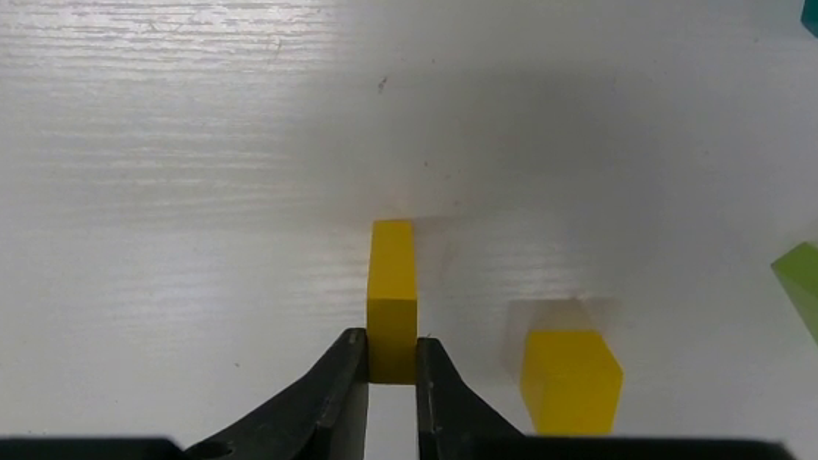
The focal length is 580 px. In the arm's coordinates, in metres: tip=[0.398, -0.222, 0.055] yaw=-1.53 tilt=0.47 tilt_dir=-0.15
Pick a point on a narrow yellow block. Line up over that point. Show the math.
Narrow yellow block: at (392, 268)
Where the gripper would land: (390, 346)
Offset right in the picture ≈ 0.001 m
Offset up in the picture ≈ 0.019 m
Picture right, in the arm's axes = (cos(yaw), sin(yaw)) = (cos(-1.53), sin(-1.53)) = (0.041, -0.999)
Picture up, in the arm's axes = (-sin(yaw), cos(yaw)) = (0.999, 0.041)
Move = offset right × picture right + offset up × picture up = 0.001 × (0.041, -0.999) + 0.019 × (0.999, 0.041) = (0.019, 0.000) m
New position = tip + move = (0.398, -0.222) + (0.019, 0.000) = (0.417, -0.222) m
Length of the move = √(0.019² + 0.000²) = 0.019 m
Lined up to begin with (within 0.02 m)? 0.019 < 0.02, so yes
